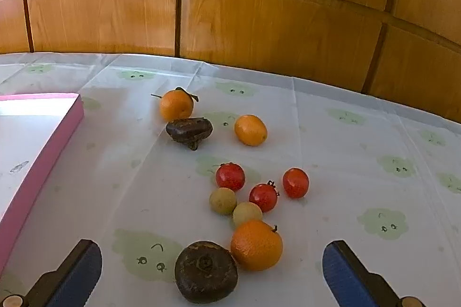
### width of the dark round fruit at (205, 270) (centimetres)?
4.3

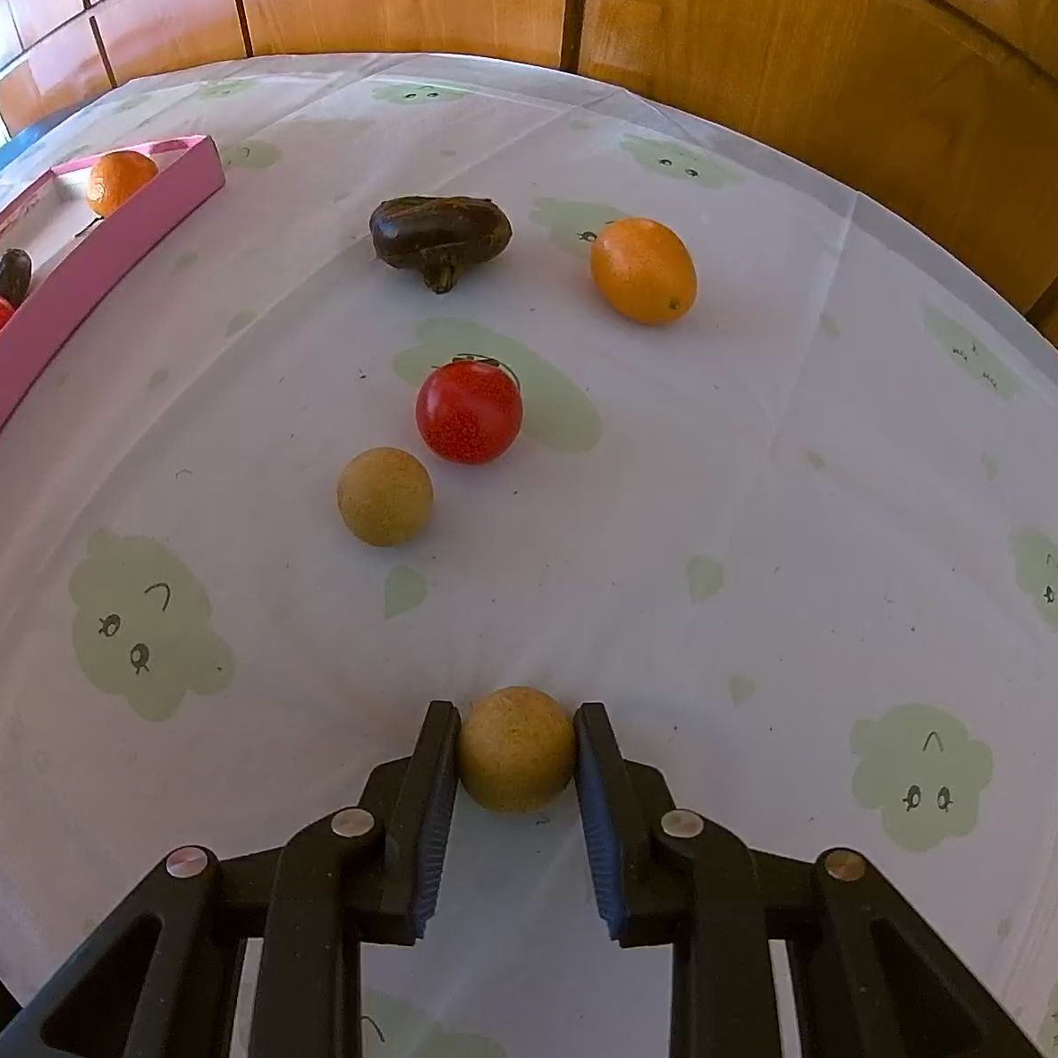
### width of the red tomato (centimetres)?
2.8

